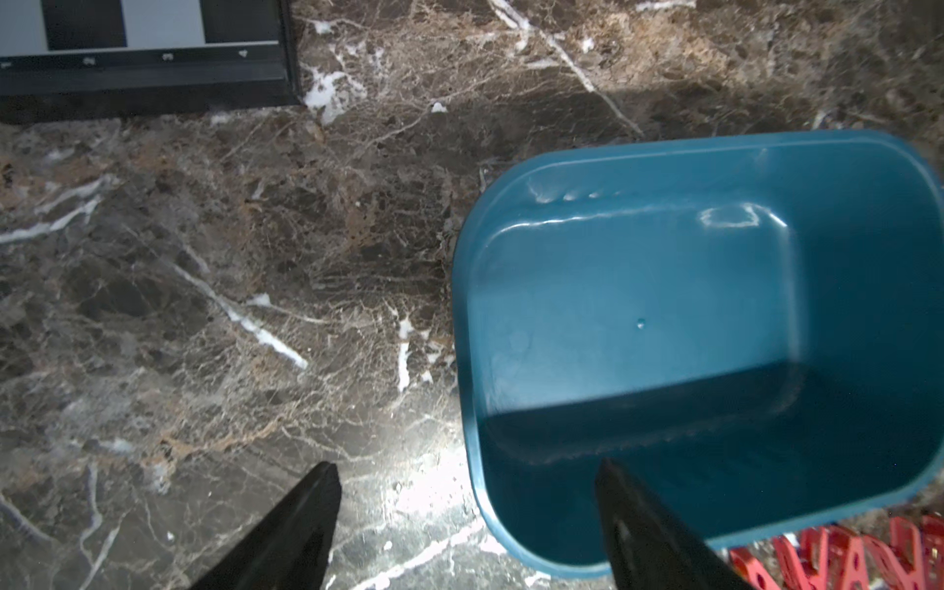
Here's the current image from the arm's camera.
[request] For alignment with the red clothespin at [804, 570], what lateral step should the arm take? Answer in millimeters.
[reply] Looks like 226 mm right.
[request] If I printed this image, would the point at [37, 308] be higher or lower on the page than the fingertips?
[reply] The point at [37, 308] is higher in the image.
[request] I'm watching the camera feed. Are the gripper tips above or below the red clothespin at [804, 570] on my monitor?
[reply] The gripper tips appear above the red clothespin at [804, 570] in the image.
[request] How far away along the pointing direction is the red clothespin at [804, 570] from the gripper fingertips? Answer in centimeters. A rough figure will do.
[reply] Something like 5 cm.
